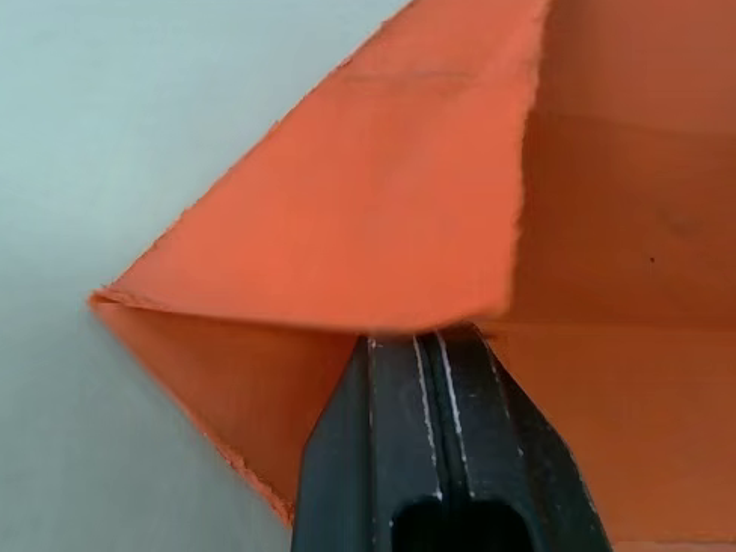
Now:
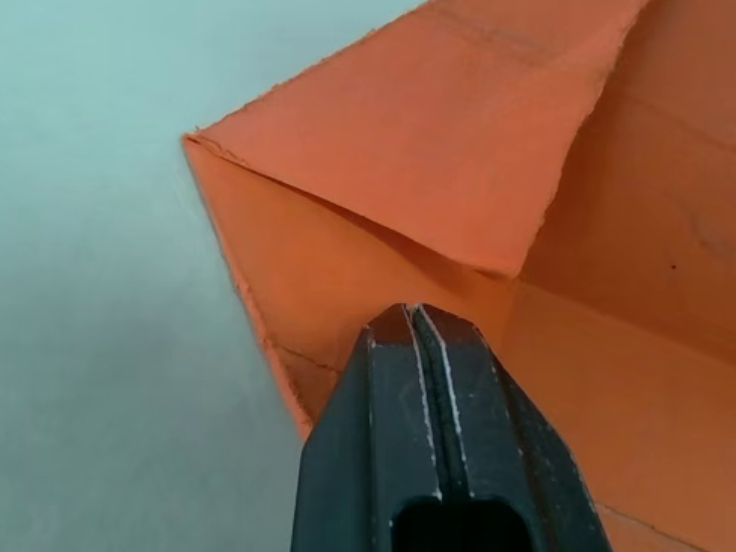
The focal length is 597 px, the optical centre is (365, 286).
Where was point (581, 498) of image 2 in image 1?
on the gripper
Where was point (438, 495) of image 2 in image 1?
on the gripper
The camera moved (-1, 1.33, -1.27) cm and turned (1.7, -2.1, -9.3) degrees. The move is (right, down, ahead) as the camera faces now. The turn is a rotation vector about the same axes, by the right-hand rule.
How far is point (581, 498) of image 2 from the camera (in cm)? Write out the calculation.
Same point in image 1: it moves with the camera, so can't triangulate
Depth by eye ≈ 6.1 cm
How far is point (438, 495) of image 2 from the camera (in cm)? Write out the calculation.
Same point in image 1: it moves with the camera, so can't triangulate
Depth by eye ≈ 5.8 cm
